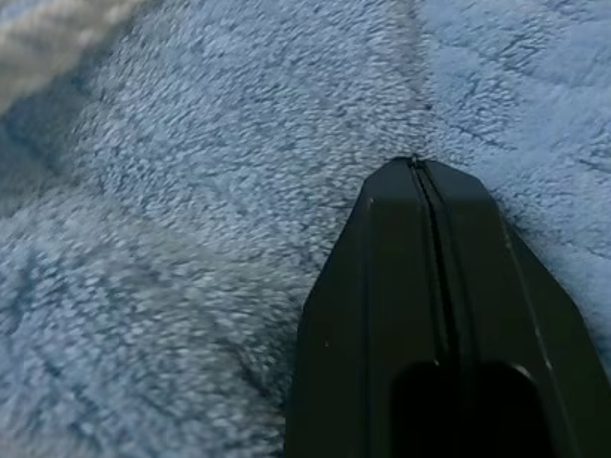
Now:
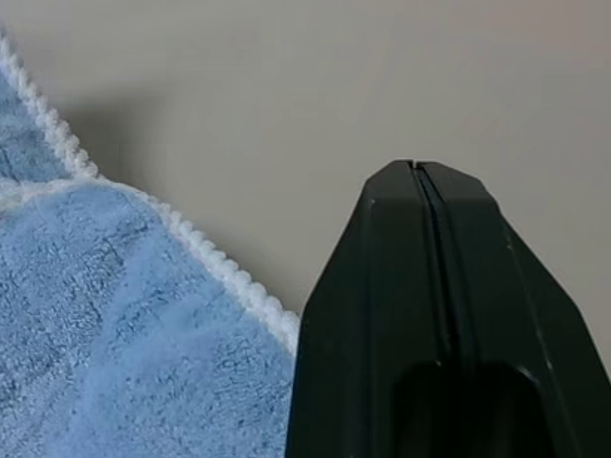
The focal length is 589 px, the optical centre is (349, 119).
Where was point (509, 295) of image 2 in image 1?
on the gripper
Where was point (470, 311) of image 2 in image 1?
on the gripper
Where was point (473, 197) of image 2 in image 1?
on the gripper
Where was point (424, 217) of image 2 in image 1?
on the gripper
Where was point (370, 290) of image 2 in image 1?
on the gripper
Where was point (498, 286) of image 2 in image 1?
on the gripper
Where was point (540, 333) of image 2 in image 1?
on the gripper
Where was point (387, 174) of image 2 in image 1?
on the gripper
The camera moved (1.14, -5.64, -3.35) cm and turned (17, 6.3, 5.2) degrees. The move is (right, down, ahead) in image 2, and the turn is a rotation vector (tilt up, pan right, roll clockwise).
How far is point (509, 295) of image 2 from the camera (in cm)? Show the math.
Match in image 1: it moves with the camera, so can't triangulate
Depth by eye: about 6.3 cm
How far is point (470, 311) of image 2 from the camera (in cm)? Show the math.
Match in image 1: it moves with the camera, so can't triangulate
Depth by eye: about 6.1 cm
